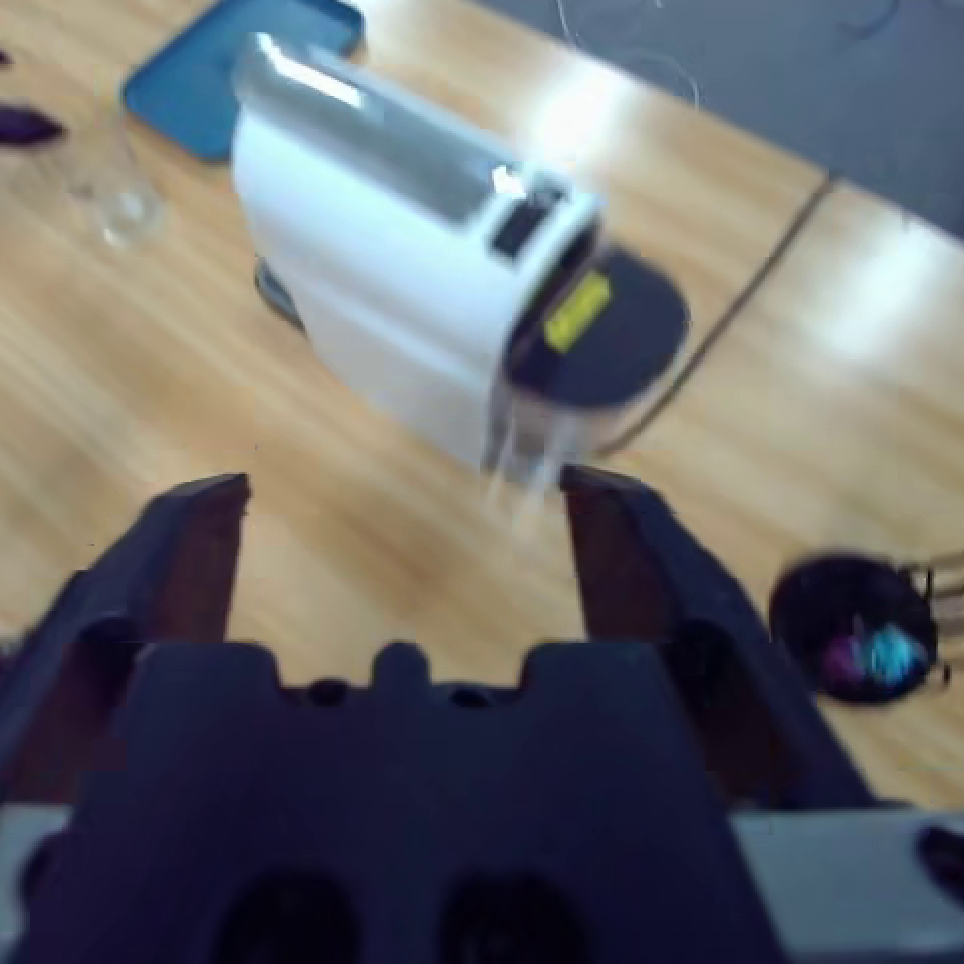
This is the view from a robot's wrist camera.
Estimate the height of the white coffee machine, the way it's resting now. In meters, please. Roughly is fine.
0.22 metres
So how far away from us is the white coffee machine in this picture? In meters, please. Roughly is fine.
0.29 metres
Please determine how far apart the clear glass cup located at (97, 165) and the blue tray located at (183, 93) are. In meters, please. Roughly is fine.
0.13 metres
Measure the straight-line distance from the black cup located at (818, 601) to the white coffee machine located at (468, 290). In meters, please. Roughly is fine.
0.34 metres
